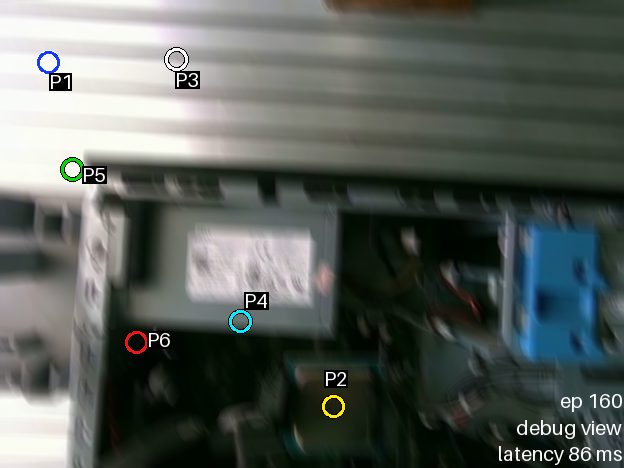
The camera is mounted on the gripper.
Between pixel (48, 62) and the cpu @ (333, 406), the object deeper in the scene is pixel (48, 62).
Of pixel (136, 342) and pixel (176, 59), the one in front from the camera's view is pixel (136, 342).
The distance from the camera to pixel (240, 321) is 24.4 centimetres.
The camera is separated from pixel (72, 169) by 40.5 centimetres.
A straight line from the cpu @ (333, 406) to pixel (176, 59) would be 39.5 centimetres long.
